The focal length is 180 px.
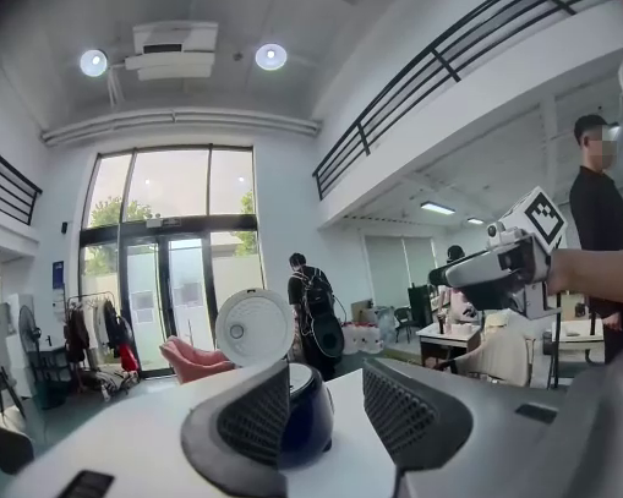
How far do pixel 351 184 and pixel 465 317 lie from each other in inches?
92.68

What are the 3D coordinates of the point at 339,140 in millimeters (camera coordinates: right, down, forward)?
(484, -2004, 3146)

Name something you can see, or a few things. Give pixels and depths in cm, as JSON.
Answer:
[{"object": "cooker", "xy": [302, 415], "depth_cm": 32.4}]

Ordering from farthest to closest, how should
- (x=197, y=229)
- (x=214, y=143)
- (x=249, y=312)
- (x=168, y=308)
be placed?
(x=214, y=143), (x=197, y=229), (x=168, y=308), (x=249, y=312)

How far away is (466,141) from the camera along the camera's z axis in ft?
5.59

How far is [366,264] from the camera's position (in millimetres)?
4170

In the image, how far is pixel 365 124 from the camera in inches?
101.62

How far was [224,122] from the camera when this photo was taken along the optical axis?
338.4cm

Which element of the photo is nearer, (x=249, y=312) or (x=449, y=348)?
(x=249, y=312)

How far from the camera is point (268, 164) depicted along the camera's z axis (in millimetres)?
3834

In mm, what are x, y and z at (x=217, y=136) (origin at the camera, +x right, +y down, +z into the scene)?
(-2006, -2419, 3481)

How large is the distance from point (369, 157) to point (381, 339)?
2.94 m

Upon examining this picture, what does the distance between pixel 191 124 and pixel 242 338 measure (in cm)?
441.1

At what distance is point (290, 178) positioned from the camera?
12.896 ft

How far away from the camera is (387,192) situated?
3.05 metres

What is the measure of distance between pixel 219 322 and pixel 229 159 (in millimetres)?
4210

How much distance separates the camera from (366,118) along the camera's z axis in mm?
2627

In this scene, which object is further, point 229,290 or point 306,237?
point 306,237
